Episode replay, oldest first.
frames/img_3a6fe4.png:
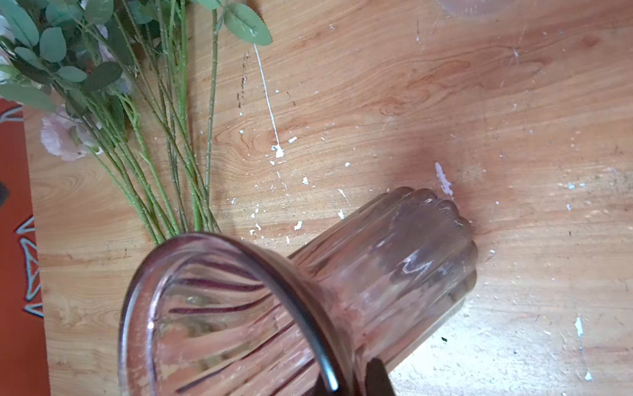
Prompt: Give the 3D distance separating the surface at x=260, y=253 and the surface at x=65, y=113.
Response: 20.0 inches

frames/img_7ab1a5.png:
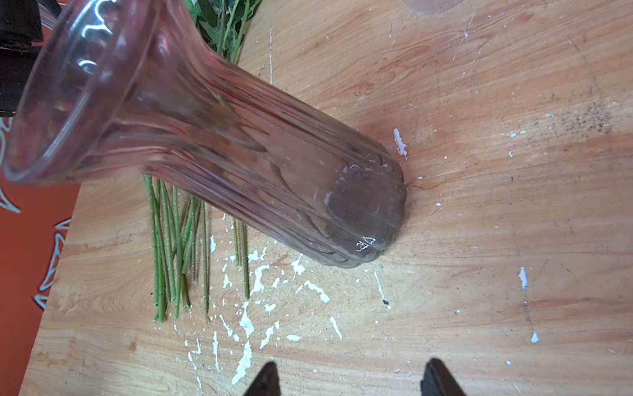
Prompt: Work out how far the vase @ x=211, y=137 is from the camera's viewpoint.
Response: 5.7 inches

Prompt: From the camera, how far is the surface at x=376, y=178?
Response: 8.8 inches

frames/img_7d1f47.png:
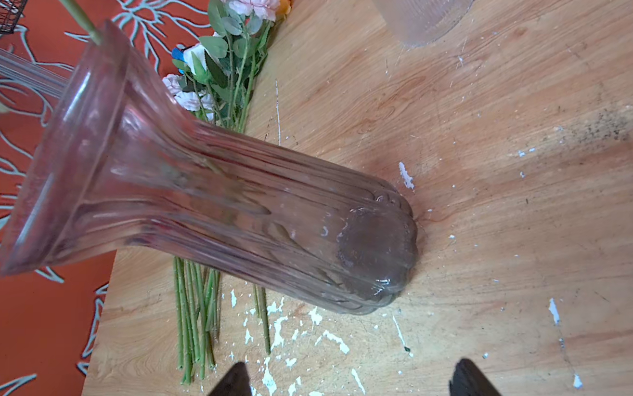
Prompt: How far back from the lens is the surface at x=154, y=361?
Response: 19.7 inches

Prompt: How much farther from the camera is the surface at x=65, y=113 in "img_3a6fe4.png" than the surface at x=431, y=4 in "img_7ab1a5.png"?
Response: 7.3 inches

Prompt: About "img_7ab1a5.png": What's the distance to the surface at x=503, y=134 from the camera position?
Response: 8.9 inches

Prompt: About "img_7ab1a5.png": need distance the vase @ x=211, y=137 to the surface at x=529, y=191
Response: 7.9 inches

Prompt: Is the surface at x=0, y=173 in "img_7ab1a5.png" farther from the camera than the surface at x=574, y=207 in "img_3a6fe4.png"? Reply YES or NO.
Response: YES

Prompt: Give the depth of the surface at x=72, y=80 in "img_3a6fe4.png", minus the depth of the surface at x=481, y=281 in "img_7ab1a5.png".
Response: 9.2 inches

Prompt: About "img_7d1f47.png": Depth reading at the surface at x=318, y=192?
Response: 7.4 inches

